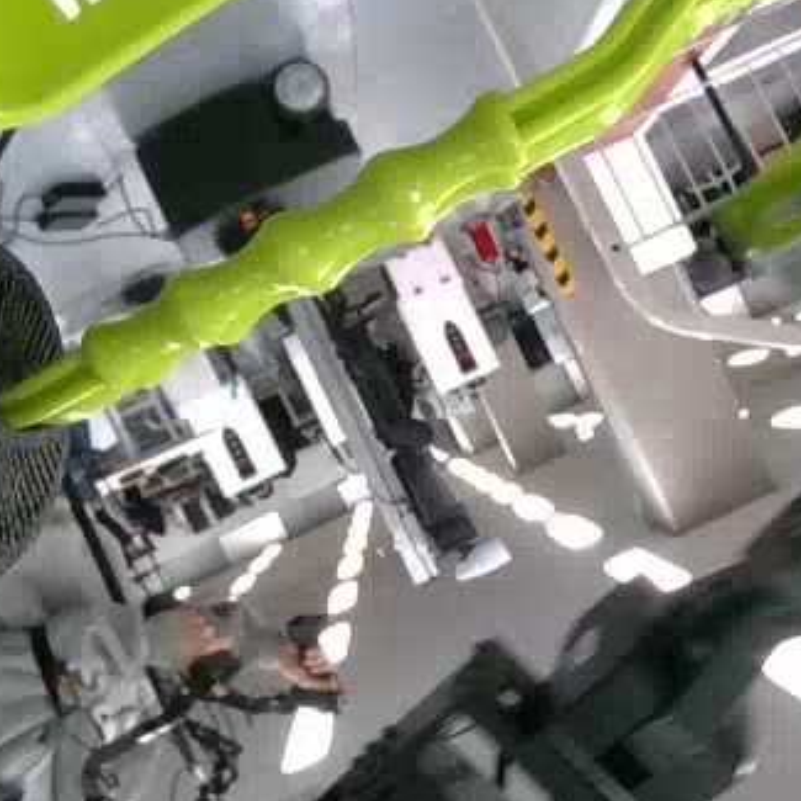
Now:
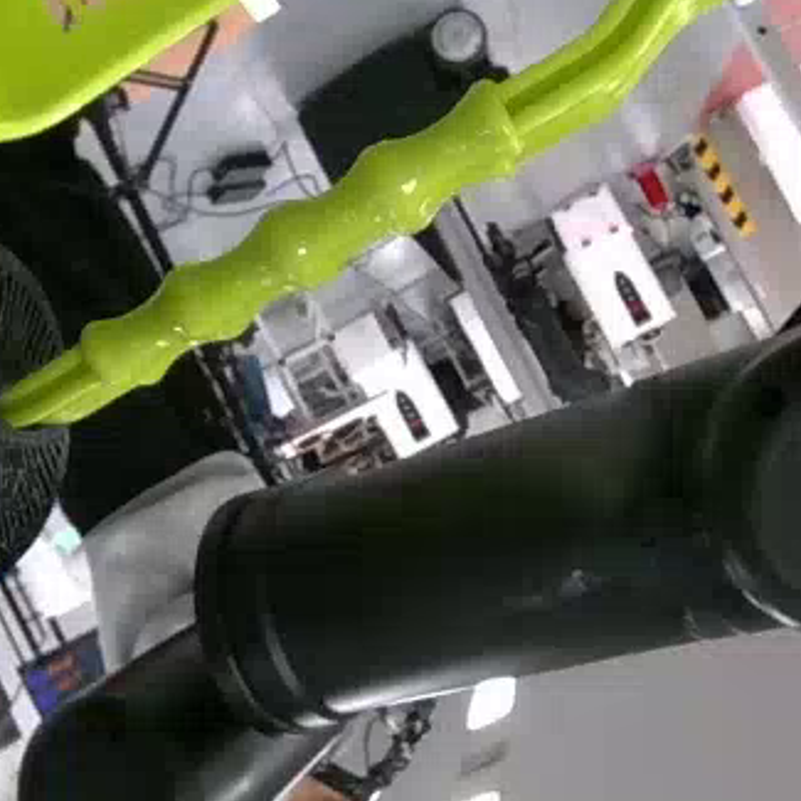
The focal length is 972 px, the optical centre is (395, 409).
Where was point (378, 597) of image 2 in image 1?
moved
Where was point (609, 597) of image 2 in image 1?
moved
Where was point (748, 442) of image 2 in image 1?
moved
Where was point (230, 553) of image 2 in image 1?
moved
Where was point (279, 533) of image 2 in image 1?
moved
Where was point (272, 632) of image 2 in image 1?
moved
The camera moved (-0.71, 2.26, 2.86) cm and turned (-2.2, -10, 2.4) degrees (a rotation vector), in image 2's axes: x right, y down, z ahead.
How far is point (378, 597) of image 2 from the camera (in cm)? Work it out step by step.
Same point in image 1: it moved, so can't triangulate
Estimated depth ≈ 27.0 cm
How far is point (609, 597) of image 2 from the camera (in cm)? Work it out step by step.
Same point in image 1: it moved, so can't triangulate
Estimated depth ≈ 25.0 cm
